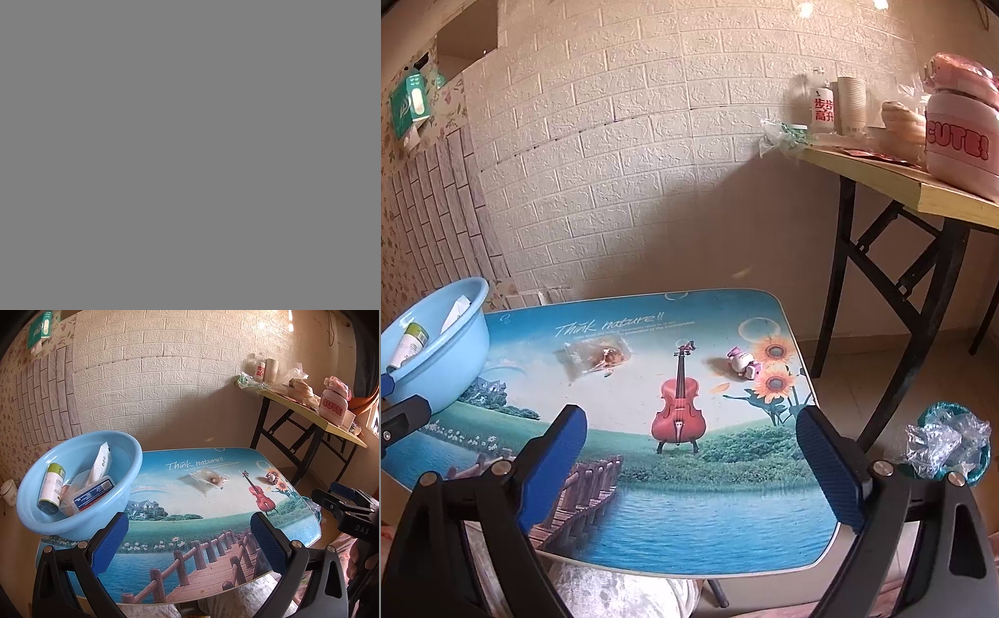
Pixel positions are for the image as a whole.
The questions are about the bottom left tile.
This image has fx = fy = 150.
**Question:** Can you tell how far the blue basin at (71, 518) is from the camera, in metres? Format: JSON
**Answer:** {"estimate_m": 0.104}

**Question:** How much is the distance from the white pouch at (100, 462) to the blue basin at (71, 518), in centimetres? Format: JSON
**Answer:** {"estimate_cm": 14.3}

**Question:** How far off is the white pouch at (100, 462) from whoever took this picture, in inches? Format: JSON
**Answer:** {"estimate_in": 8.9}

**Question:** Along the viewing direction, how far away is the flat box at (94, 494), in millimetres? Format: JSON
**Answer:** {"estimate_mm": 171}

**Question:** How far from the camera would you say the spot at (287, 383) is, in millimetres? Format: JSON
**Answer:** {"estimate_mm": 539}

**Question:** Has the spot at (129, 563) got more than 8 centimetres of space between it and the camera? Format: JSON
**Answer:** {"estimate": true}

